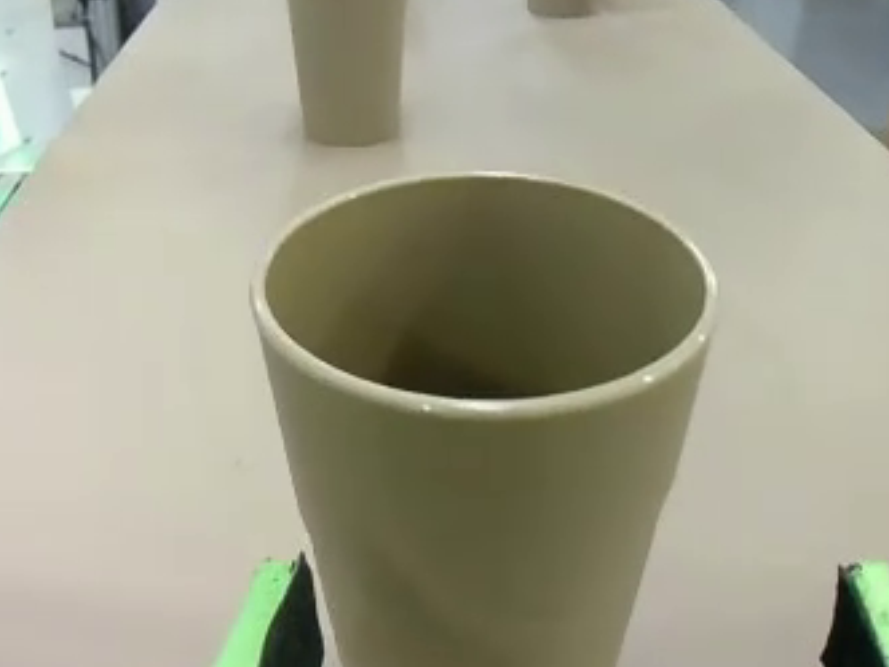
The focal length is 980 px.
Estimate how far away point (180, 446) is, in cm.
37.4
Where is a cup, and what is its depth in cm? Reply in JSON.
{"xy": [486, 341], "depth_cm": 23.8}
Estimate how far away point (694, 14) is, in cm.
95.2
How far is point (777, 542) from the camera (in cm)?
34.1
